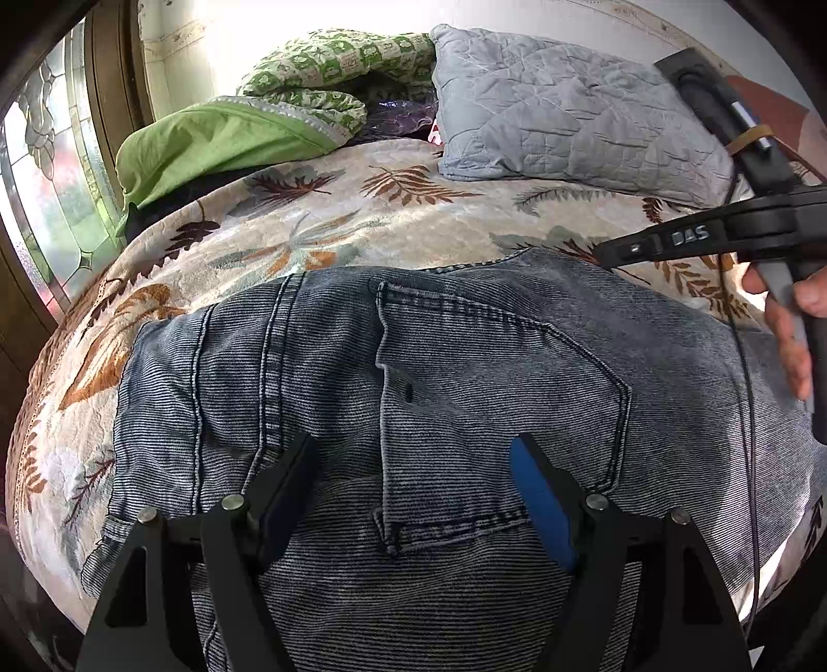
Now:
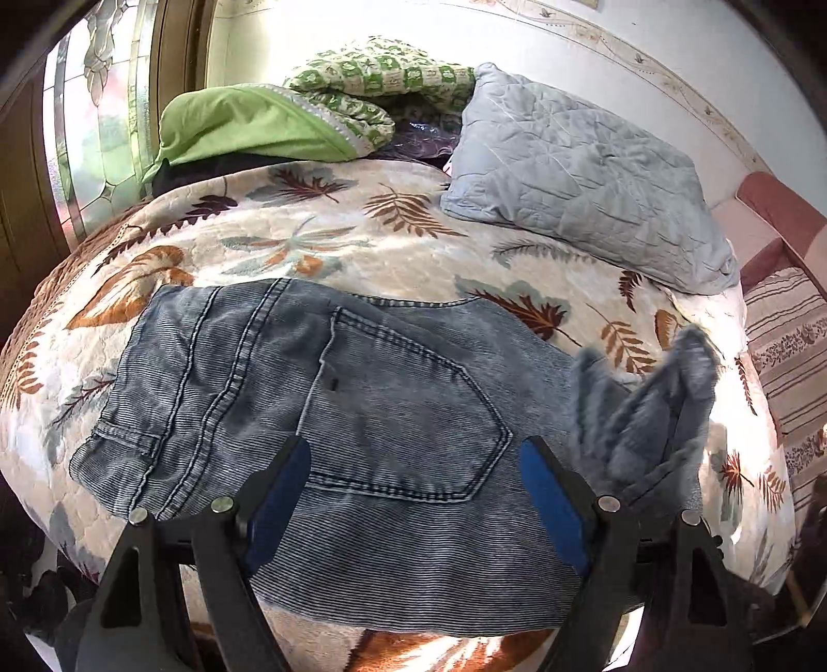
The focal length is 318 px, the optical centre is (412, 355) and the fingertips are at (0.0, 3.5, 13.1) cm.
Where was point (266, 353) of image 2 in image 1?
[302, 383]
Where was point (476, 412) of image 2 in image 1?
[584, 373]
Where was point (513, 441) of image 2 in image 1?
[634, 396]
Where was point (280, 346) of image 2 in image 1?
[318, 365]
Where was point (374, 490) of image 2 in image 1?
[508, 520]
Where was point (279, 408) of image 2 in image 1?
[344, 453]
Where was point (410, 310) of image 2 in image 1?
[462, 275]
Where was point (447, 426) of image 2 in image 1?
[560, 404]
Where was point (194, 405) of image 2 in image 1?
[222, 477]
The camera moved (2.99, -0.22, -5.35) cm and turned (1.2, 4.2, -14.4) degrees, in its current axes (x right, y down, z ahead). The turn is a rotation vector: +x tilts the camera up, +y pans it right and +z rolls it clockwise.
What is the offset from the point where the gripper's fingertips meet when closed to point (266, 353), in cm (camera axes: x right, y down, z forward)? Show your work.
Match in image 1: (302, 383)
Lens distortion: small
Corrected for the turn = (302, 383) rotated by (-1.2, -4.2, 14.4) degrees = (271, 358)
Disparity in x = 271 - 266 = 5 px, too small to triangulate
Depth by eye ≈ 16.9 cm
Right of the camera ≈ -8.4 cm
Down from the camera ≈ -0.1 cm
Offset = (right, down, depth) - fingertips = (-8.4, -0.1, 16.9) - (0.0, 3.5, 13.1) = (-8.4, -3.6, 3.8) cm
Between the fingers? no
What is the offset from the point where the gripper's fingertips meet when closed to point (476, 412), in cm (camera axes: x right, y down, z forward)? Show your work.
Match in image 1: (584, 373)
Lens distortion: too large to triangulate
Depth by eye ≈ 20.3 cm
Right of the camera = (x - centre x) * depth / focal length = (476 - 412) * 20.3 / 318 = 4.1 cm
Down from the camera = (y - centre y) * depth / focal length = (412 - 355) * 20.3 / 318 = 3.6 cm
Offset = (right, down, depth) - fingertips = (4.1, 3.6, 20.3) - (0.0, 3.5, 13.1) = (4.1, 0.1, 7.2) cm
Between the fingers? no
